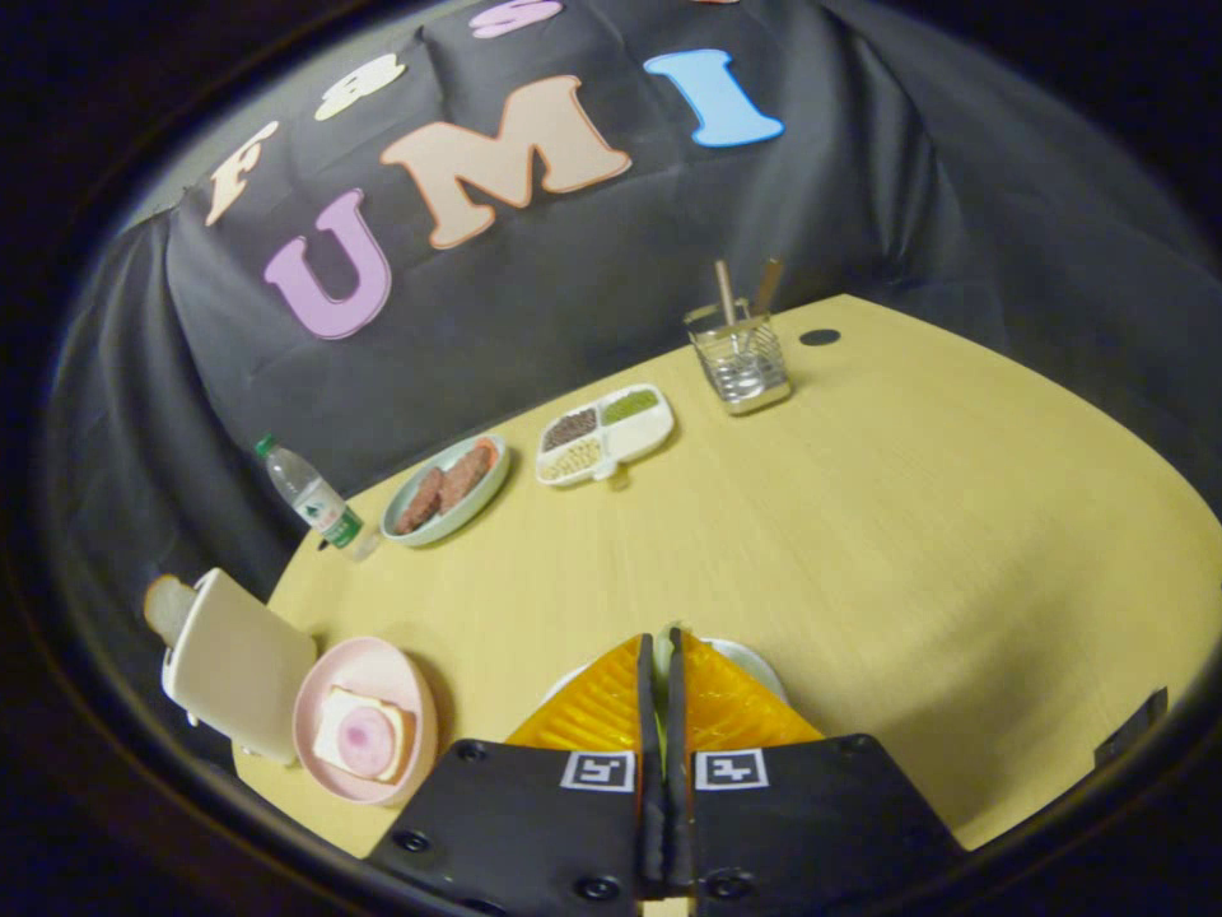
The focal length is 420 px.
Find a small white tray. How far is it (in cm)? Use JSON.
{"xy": [626, 437], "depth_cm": 44.0}
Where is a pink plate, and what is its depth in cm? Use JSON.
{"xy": [367, 664], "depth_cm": 26.3}
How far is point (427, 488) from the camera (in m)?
0.526
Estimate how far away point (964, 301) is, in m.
0.611
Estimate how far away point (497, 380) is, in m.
0.727
